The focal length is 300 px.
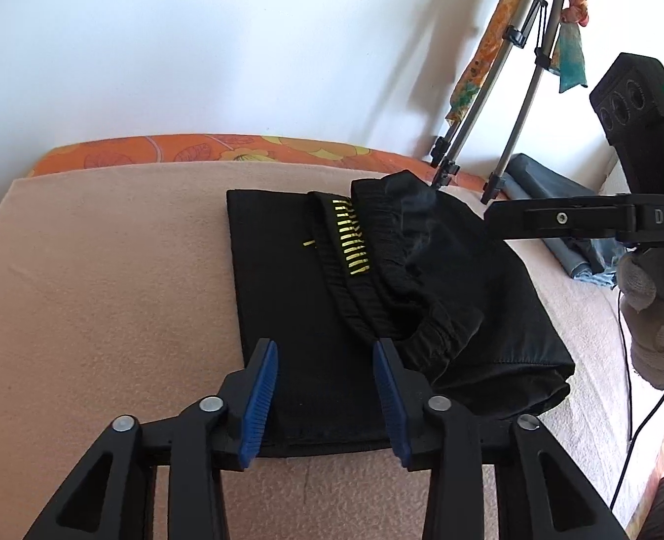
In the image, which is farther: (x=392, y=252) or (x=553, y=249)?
(x=553, y=249)

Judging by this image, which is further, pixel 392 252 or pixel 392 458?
pixel 392 252

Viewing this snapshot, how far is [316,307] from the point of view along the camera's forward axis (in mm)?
193

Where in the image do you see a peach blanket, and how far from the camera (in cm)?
(84, 285), 15.6 cm

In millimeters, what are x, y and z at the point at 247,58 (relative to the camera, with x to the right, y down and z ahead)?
(-99, -252, 288)

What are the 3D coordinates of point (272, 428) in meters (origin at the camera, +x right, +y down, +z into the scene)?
(-0.028, 0.076, 0.130)

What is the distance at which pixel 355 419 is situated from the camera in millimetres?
146

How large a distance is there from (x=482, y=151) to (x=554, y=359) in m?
0.43

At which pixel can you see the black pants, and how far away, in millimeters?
(380, 295), 201 millimeters

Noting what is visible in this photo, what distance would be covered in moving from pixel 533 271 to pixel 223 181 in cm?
37.7

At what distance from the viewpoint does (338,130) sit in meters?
0.40

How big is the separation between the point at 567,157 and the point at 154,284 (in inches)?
32.94

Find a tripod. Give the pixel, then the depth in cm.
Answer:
[527, 106], 31.0 cm

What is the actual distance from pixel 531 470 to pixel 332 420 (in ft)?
0.36

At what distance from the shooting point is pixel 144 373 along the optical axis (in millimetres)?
136

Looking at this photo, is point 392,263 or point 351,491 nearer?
point 351,491

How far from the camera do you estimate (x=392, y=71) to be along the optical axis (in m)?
0.34

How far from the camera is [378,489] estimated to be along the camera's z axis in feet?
0.42

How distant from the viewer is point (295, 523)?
0.11 meters

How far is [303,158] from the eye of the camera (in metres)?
0.35
